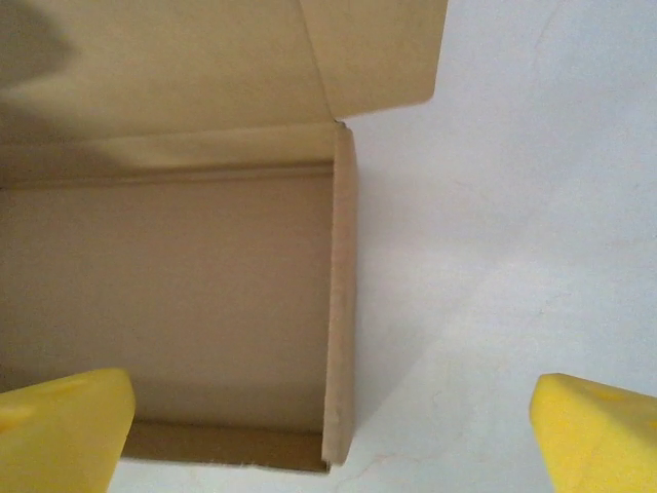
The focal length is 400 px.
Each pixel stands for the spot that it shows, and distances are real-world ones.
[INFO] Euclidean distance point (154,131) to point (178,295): 10.0 centimetres
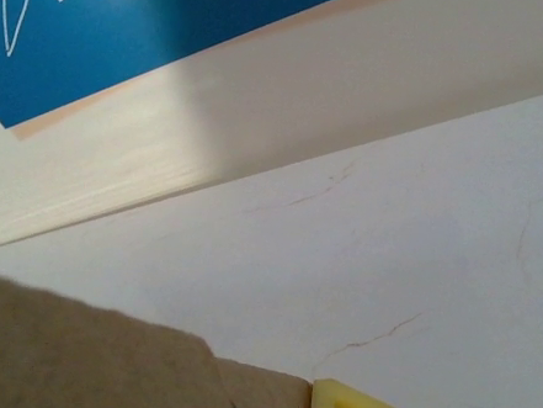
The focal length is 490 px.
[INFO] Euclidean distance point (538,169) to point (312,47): 21.4 centimetres
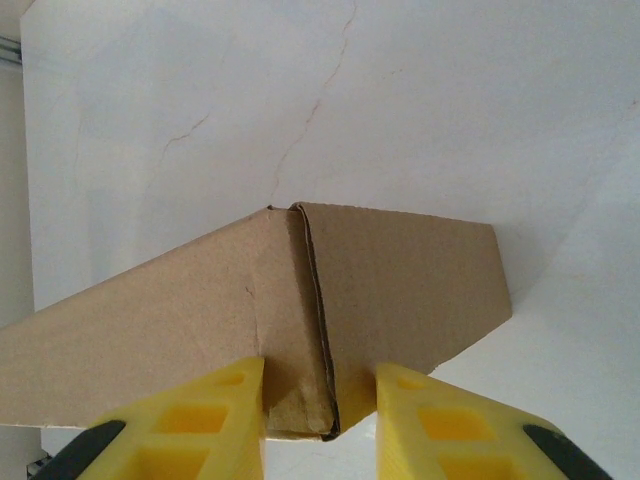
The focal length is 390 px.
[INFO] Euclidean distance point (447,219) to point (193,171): 27.4 centimetres
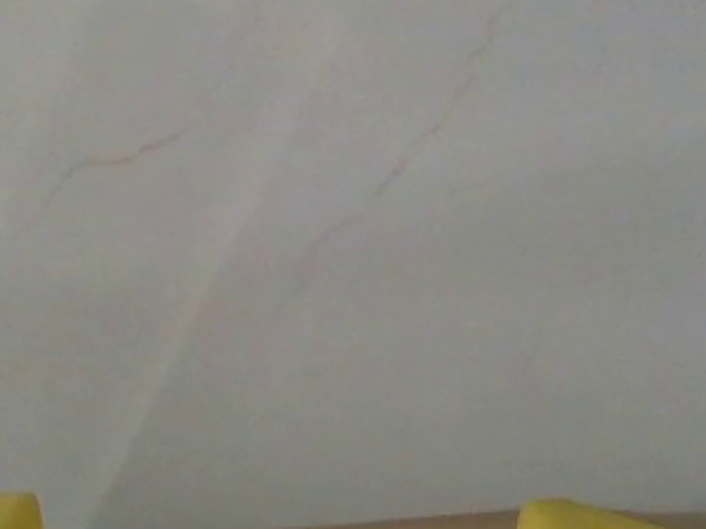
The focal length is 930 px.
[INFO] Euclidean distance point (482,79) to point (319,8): 9.2 centimetres
